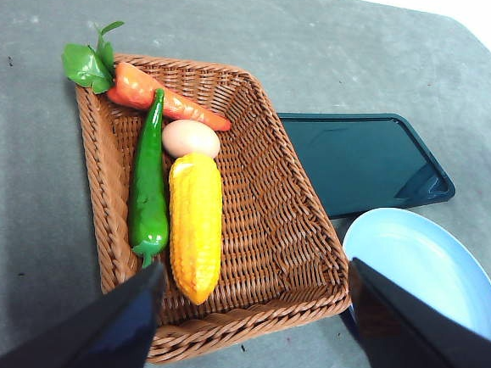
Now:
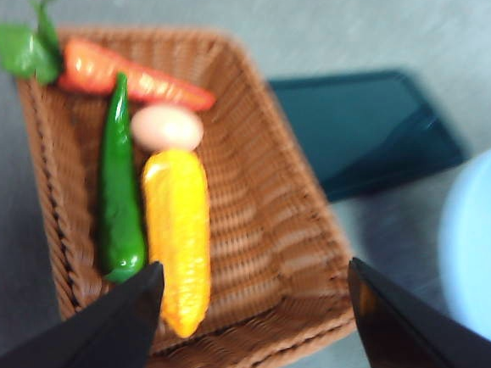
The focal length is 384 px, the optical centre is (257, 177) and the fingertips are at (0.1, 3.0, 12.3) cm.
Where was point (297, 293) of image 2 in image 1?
[293, 287]
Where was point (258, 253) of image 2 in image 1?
[260, 251]
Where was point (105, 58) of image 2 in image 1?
[147, 78]
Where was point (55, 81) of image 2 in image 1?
[106, 92]
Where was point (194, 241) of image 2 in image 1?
[210, 223]
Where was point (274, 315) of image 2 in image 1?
[273, 302]
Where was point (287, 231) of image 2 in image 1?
[287, 233]
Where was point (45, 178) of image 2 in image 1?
[94, 162]
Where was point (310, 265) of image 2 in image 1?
[306, 261]
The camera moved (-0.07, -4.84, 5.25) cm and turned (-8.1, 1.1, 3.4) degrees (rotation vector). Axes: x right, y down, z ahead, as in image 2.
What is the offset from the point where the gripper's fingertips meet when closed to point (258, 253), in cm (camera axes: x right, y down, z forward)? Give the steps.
Match in image 1: (260, 251)
Lens distortion: small
With the camera's turn undone = (260, 251) rotated by (8.1, -1.1, -3.4) degrees = (255, 196)
Parallax in y = 196 - 253 = -57 px
Pixels from centre = 196 - 177 = 19 px
Depth = (focal length * move down - pixels from centre * move ahead) / parallax = (384 * (-4.84) - 19 * 5.25) / (-57) = (-1858.56 - 99.75) / (-57) = -1958.31 / (-57) = 34.4 cm
Right of the camera = (x - centre x) * depth / focal length = (258 - 257) * 34.4 / 384 = 0.1 cm
Down from the camera = (y - centre y) * depth / focal length = (253 - 177) * 34.4 / 384 = 6.8 cm
Offset = (right, down, depth) - fingertips = (0.1, 6.8, 34.4) - (0.1, 3.0, 12.3) = (0.0, 3.8, 22.1) cm
Is that point where the fingertips would close? no
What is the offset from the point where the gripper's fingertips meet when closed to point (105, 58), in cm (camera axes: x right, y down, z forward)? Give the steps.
Match in image 1: (147, 78)
Lens distortion: small
With the camera's turn undone = (147, 78) rotated by (8.1, -1.1, -3.4) degrees = (126, 24)
Parallax in y = 24 - 58 = -34 px
Pixels from centre = 24 - 177 = -153 px
Depth = (focal length * move down - pixels from centre * move ahead) / parallax = (384 * (-4.84) - (-153) * 5.25) / (-34) = (-1858.56 - (-803.25)) / (-34) = -1055.31 / (-34) = 31.0 cm
Right of the camera ~ -12.1 cm
Down from the camera ~ -9.5 cm
Offset = (right, down, depth) - fingertips = (-12.1, -9.5, 31.0) - (0.1, 3.0, 12.3) = (-12.2, -12.5, 18.7) cm
Is that point where the fingertips would close? no
